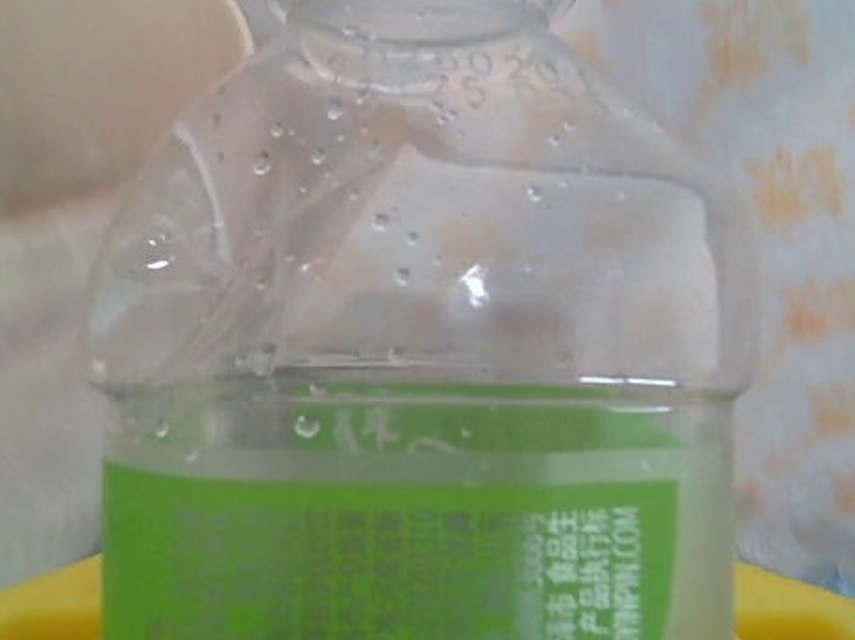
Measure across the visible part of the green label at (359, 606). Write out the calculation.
True size ≈ 4.2 cm
Opposite edges: (103, 601), (666, 612)
Apparent size = √((666 - 103)² + (612 - 601)²) = 563 px
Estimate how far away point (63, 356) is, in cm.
18.6
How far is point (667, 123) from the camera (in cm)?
39.6
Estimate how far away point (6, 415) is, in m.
0.18
